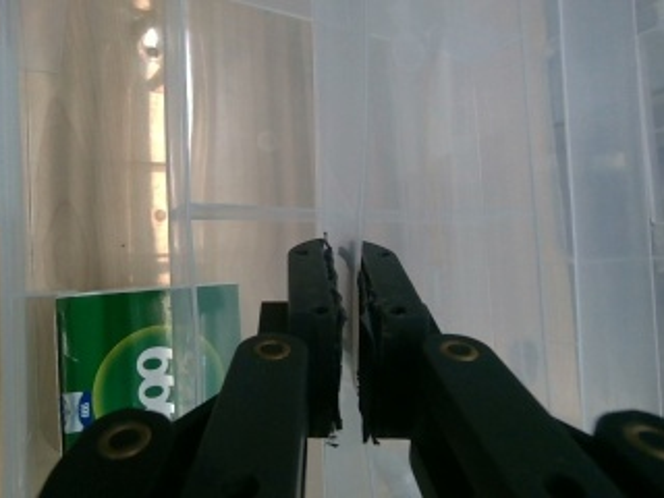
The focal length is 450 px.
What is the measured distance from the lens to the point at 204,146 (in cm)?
27.1

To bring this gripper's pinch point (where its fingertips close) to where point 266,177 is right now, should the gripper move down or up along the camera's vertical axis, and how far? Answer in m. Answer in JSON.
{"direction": "up", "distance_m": 0.052}

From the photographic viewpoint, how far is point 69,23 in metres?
0.24

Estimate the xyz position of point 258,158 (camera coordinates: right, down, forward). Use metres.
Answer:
(-0.047, -0.058, 0.285)

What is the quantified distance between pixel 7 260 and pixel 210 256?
13.4 cm

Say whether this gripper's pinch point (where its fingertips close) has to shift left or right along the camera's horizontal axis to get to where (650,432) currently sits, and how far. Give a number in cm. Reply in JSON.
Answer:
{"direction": "right", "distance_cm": 3.9}

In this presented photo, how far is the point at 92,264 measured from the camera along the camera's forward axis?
0.24 meters

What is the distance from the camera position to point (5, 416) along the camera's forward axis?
211 millimetres

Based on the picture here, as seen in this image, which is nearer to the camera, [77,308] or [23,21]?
[77,308]

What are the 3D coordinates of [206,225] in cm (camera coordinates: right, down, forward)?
(-7.7, -1.5, 27.0)

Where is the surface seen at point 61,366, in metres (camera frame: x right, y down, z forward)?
(-0.102, 0.044, 0.162)

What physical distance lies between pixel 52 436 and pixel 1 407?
74 mm

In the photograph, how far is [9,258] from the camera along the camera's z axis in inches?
5.49

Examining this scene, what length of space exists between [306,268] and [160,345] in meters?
0.11

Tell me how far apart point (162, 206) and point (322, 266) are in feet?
0.64

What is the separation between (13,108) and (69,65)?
0.376 ft

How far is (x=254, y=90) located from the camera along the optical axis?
28.7 centimetres

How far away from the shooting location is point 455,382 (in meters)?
0.07

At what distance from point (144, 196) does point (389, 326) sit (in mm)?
219

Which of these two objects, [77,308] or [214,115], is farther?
[214,115]

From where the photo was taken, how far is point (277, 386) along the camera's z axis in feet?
0.21

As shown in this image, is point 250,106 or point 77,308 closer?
point 77,308

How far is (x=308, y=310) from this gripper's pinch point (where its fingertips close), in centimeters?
3.2

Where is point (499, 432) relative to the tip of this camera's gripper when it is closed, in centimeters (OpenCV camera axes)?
(2.0, 1.6, -5.7)

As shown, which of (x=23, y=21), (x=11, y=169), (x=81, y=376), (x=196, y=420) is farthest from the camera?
(x=23, y=21)

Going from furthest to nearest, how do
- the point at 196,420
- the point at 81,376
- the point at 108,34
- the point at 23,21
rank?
the point at 108,34 > the point at 23,21 > the point at 81,376 > the point at 196,420

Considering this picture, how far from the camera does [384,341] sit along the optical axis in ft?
0.26
